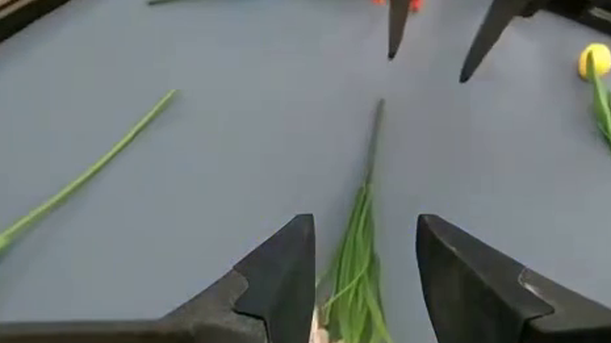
In gripper-forward terms, how far away is the leafy stem at 355,249 from the tips? (in cm) Leave out the unit.
16.5

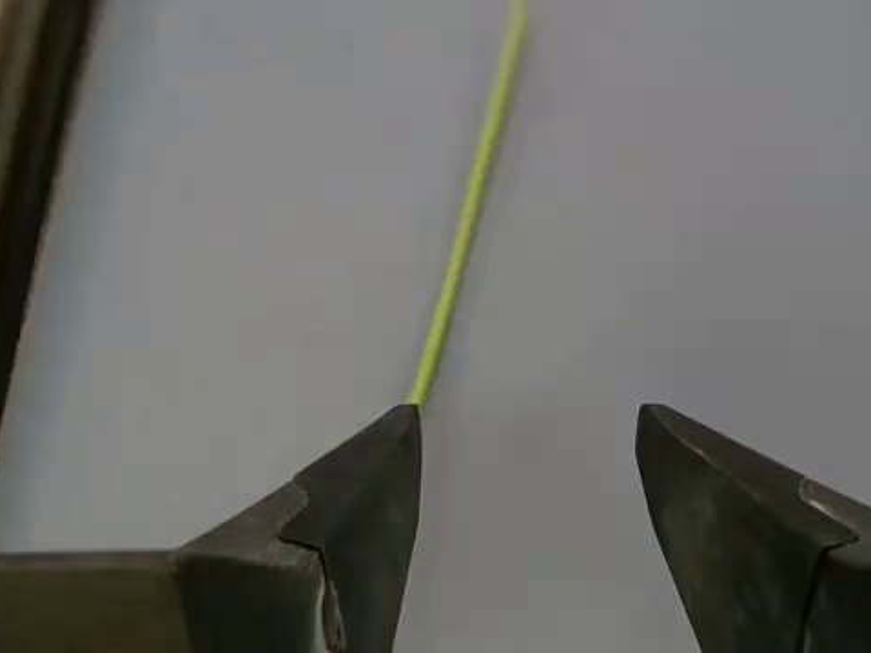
In gripper-forward terms, how far away is the green stem at 467,209 from the tips? (in cm) Leave out the unit.
8.6

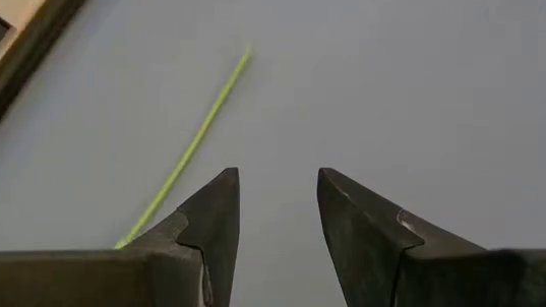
In gripper-forward terms, how far away is the thin green stem at 195,145 from the tips? (in cm) Leave out the unit.
13.3

